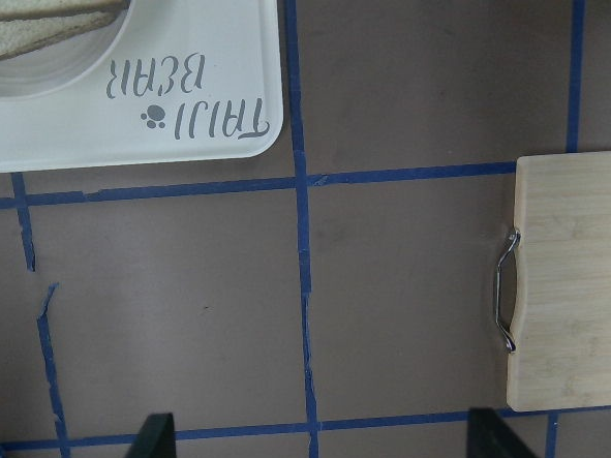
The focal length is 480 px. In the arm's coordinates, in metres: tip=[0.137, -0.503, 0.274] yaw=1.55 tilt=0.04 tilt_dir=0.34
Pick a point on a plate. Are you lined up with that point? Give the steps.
Plate: at (44, 71)
Spot straight below the gripper: (291, 265)
Error right in the picture ≈ -0.201 m
Error up in the picture ≈ 0.171 m
Picture right, in the arm's axes = (cos(yaw), sin(yaw)) = (cos(1.55), sin(1.55)) = (0.021, 1.000)
Picture up, in the arm's axes = (-sin(yaw), cos(yaw)) = (-1.000, 0.021)
Move = error right × picture right + error up × picture up = -0.201 × (0.021, 1.000) + 0.171 × (-1.000, 0.021) = (-0.175, -0.197) m
Goal = tip + move = (0.137, -0.503) + (-0.175, -0.197) = (-0.038, -0.700) m
Distance to move = √((-0.175)² + (-0.197)²) = 0.264 m
Lined up (within 0.02 m)? 0.264 ≥ 0.02, so no
